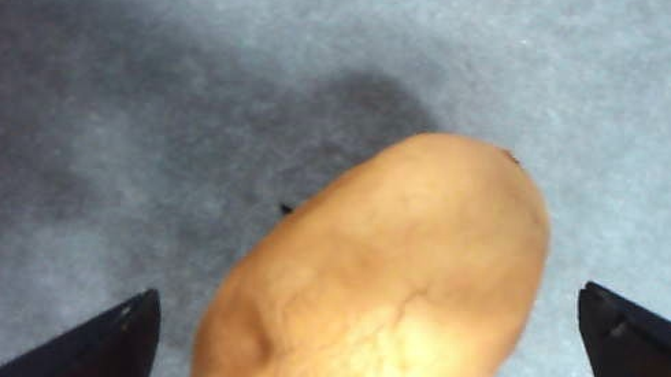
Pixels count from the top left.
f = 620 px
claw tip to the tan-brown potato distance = 14 mm.
